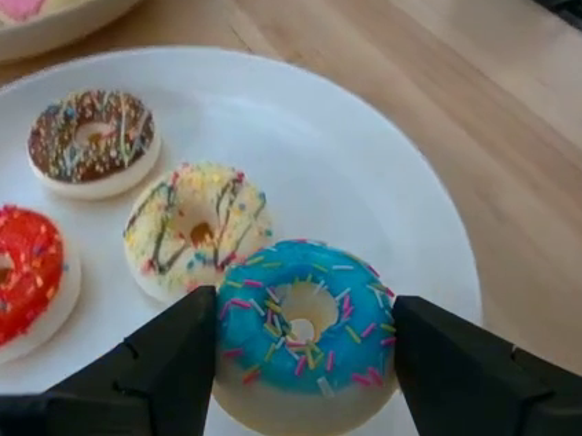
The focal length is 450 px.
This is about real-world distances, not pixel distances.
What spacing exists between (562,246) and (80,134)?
0.181 meters

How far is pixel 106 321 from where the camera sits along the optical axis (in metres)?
0.135

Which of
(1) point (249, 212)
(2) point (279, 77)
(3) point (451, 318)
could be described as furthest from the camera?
(2) point (279, 77)

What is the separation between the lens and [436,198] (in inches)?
5.69

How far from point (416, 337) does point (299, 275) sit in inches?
1.22

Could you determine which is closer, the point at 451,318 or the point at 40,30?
the point at 451,318

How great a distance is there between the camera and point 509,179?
18.4 cm

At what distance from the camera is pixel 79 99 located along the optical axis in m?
0.170

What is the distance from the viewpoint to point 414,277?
132mm

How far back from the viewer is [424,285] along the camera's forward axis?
5.13 inches

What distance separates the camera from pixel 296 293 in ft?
0.354

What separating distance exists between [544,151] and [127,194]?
0.171 m

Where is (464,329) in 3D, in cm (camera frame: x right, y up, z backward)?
(3.2, -2.1, -8.4)

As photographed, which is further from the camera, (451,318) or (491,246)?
(491,246)

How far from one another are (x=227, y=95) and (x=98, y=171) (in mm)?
59

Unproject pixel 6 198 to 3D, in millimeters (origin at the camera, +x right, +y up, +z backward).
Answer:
(-104, 7, -157)

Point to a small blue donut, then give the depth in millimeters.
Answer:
(304, 329), 105 millimeters

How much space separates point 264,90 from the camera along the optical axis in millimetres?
177
